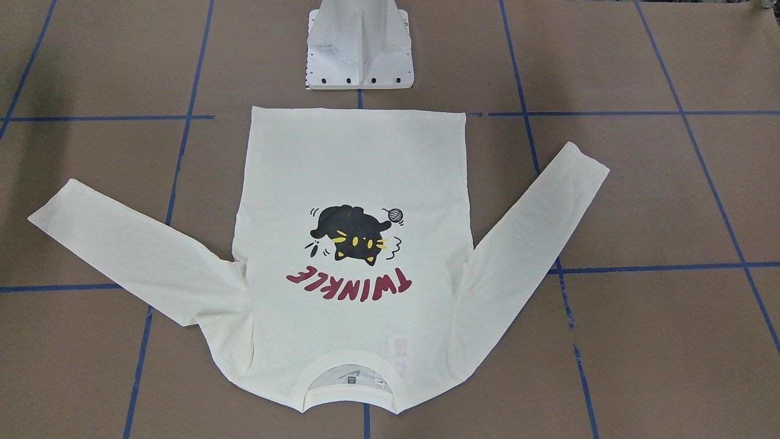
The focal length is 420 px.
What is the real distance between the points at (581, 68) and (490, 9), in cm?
30.2
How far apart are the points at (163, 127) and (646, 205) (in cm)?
109.9
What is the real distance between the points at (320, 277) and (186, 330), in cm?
26.1
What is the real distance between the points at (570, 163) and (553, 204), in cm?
12.1
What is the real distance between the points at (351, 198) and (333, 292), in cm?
20.3
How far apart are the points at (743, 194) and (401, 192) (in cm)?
78.1
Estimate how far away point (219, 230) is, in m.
0.85
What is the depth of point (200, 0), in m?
1.12
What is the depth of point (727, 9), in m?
1.21
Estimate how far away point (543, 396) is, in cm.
75.1
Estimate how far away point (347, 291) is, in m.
0.81
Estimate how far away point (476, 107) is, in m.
1.02
